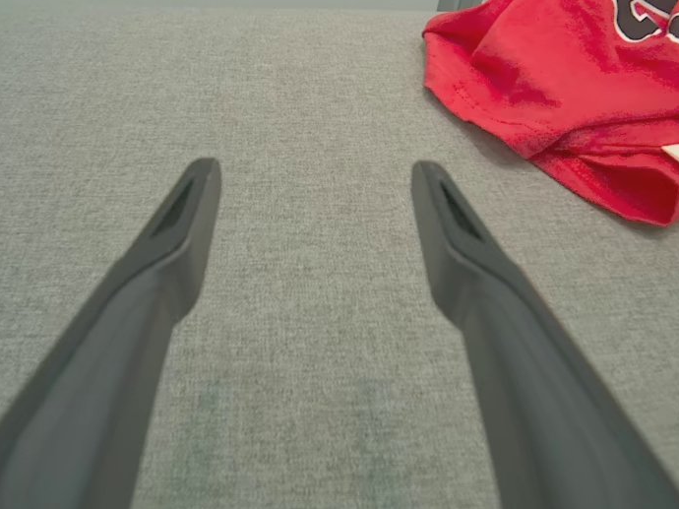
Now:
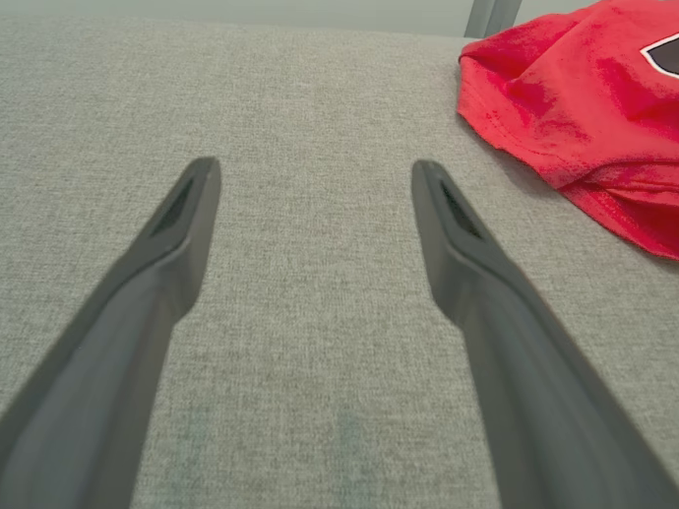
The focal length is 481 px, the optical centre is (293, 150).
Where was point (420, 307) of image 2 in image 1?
[388, 289]
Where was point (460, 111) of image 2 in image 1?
[427, 84]
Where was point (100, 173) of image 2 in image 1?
[47, 168]
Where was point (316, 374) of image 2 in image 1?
[277, 367]
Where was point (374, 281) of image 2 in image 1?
[338, 264]
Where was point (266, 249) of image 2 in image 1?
[224, 238]
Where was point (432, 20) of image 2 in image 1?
out of view
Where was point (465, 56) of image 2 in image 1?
[430, 31]
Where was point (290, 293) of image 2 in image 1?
[250, 283]
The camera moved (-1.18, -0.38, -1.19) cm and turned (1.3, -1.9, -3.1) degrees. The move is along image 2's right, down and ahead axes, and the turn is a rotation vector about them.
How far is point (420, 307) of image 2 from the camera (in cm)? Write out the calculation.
Same point in image 1: (388, 289)
Lens distortion: small
With the camera's turn undone = (388, 289) rotated by (-1.3, 1.9, 3.1) degrees = (397, 307)
Disparity in x = 397 − 420 = -23 px
Pixels from centre = 397 − 293 = 104 px
Depth = (focal length × move right − pixels from centre × move ahead) / disparity = (481 × (-1.18) − 104 × (-1.19)) / (-23) = (-567.58 − (-123.76)) / (-23) = -443.82 / (-23) = 19.3 cm
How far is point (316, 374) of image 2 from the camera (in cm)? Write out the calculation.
Same point in image 1: (277, 367)
Lens distortion: small
With the camera's turn undone = (277, 367) rotated by (-1.3, 1.9, 3.1) degrees = (281, 379)
Disparity in x = 281 − 316 = -35 px
Pixels from centre = 281 − 293 = -12 px
Depth = (focal length × move right − pixels from centre × move ahead) / disparity = (481 × (-1.18) − (-12) × (-1.19)) / (-35) = (-567.58 − 14.28) / (-35) = -581.86 / (-35) = 16.6 cm
